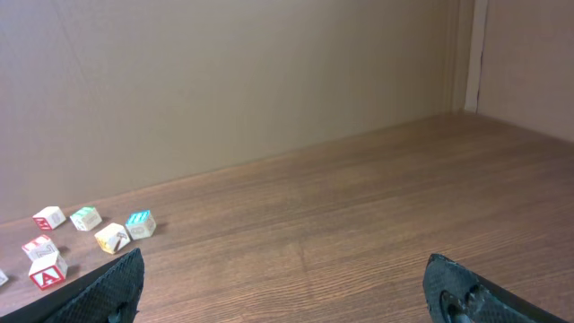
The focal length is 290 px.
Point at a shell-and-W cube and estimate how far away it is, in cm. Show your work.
Location: (140, 224)
Opposite edges: (134, 213), (147, 237)
Apparent size = sqrt((147 - 134)^2 + (237 - 213)^2) = 27 px
Real size: about 4.3 cm
Distance = focal length * real size / apparent size = 290 * 4.3 / 27 = 46.2 cm
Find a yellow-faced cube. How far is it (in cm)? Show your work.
Location: (112, 237)
Opposite edges: (105, 227), (120, 249)
Apparent size = sqrt((120 - 105)^2 + (249 - 227)^2) = 27 px
Real size: about 4.1 cm
Distance = focal length * real size / apparent size = 290 * 4.1 / 27 = 44.0 cm
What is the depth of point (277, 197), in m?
0.485
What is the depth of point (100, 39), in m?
0.501
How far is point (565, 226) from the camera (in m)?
0.323
